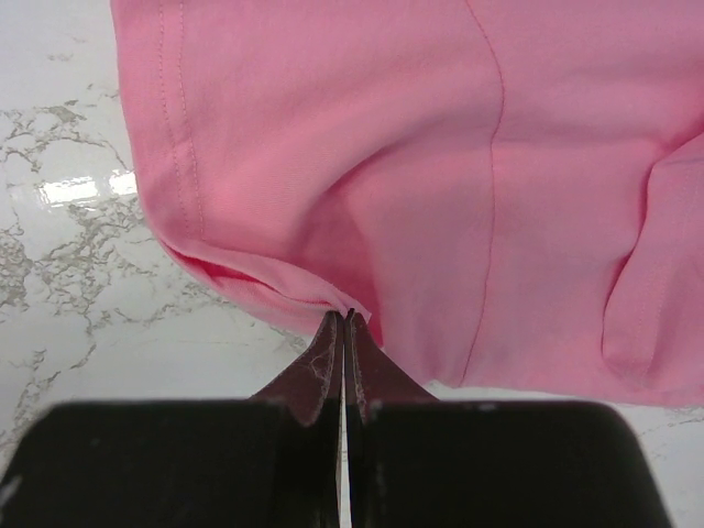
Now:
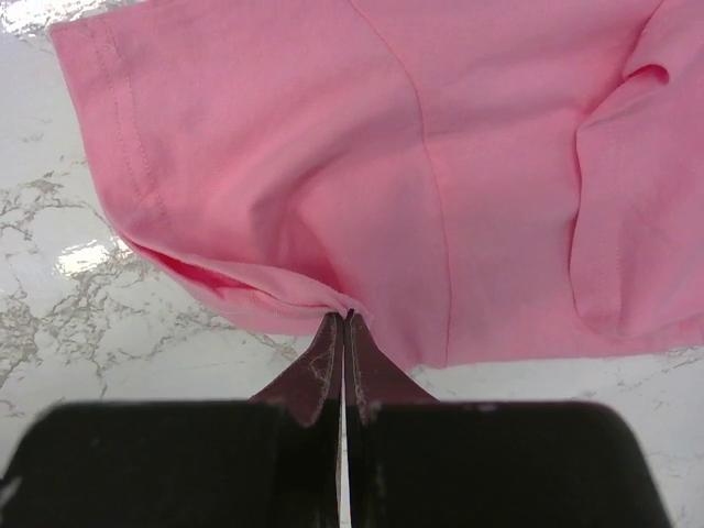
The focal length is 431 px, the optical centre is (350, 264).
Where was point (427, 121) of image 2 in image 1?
[502, 125]
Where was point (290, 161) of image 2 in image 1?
[348, 140]
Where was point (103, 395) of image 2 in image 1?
[90, 355]
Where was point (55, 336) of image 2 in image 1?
[48, 282]
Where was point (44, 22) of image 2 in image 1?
out of view
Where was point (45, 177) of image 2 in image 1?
[67, 105]
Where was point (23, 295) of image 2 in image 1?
[19, 232]
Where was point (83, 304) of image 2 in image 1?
[84, 253]
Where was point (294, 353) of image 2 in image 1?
[302, 345]
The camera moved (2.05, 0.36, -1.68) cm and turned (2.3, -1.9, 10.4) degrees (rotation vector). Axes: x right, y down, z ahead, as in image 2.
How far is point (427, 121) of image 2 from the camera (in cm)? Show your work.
Same point in image 1: (502, 125)
Lens distortion: small
Corrected for the turn = (502, 125) rotated by (-2.3, 1.9, -10.4) degrees = (490, 116)
Parallax in x = 490 − 427 = 63 px
Pixels from centre = 490 − 350 = 140 px
Depth = (focal length × move right − pixels from centre × move ahead) ÷ parallax = (431 × 2.05 − 140 × (-1.68)) ÷ 63 = (883.55 − (-235.2)) ÷ 63 = 1118.75 ÷ 63 = 17.8 cm
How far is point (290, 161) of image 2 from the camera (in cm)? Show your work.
Same point in image 1: (348, 140)
Lens distortion: small
Corrected for the turn = (348, 140) rotated by (-2.3, 1.9, -10.4) degrees = (342, 160)
Parallax in x = 342 − 290 = 52 px
Pixels from centre = 342 − 350 = -8 px
Depth = (focal length × move right − pixels from centre × move ahead) ÷ parallax = (431 × 2.05 − (-8) × (-1.68)) ÷ 52 = (883.55 − 13.44) ÷ 52 = 870.11 ÷ 52 = 16.7 cm
